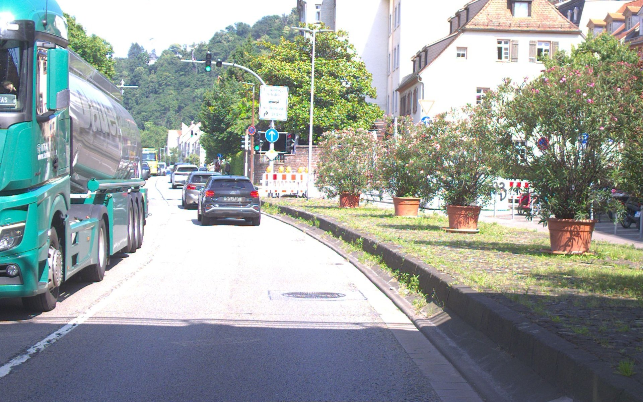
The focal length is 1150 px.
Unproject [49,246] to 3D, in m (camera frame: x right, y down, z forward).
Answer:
(-2.91, 0.53, 12.37)

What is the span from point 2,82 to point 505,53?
58688mm

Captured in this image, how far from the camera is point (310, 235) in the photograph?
97.6 ft

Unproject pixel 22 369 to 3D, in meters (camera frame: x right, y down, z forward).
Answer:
(-2.41, 1.40, 9.35)

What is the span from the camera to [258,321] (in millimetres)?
12561

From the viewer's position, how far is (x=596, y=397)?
667 centimetres

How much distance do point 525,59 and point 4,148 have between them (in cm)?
6105

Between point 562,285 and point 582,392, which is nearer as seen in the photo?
point 582,392

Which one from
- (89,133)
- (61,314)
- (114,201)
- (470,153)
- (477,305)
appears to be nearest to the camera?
(477,305)

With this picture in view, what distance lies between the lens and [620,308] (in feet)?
35.3

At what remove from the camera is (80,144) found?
46.9 feet

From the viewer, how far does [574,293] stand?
11782mm

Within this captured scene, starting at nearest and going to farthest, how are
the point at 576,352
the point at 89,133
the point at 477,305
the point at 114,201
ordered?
1. the point at 576,352
2. the point at 477,305
3. the point at 89,133
4. the point at 114,201

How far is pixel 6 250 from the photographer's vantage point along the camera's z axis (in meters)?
12.1

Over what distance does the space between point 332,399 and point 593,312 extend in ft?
10.6

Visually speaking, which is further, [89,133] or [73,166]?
[89,133]

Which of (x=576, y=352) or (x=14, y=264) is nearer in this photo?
(x=576, y=352)

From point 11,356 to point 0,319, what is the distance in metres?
2.85

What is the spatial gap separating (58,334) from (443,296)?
4377 mm

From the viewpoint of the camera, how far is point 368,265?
65.5ft

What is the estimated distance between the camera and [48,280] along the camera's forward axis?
12359 millimetres

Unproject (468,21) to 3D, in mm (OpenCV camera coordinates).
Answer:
(10007, -11709, 77059)

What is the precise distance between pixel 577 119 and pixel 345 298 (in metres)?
6.36
